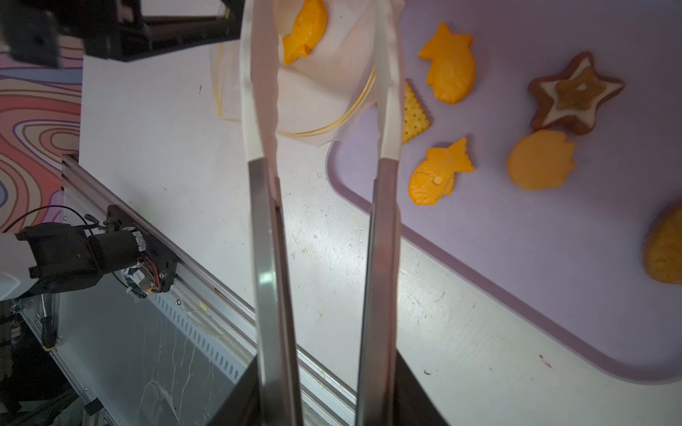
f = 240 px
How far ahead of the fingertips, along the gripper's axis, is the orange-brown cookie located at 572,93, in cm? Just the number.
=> 13.0
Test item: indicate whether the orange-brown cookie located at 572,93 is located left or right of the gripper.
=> right
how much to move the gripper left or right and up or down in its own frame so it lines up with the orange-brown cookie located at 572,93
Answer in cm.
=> right by 17.4; up by 8.3
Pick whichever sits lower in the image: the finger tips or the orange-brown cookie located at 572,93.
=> the finger tips
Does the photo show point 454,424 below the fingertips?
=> yes
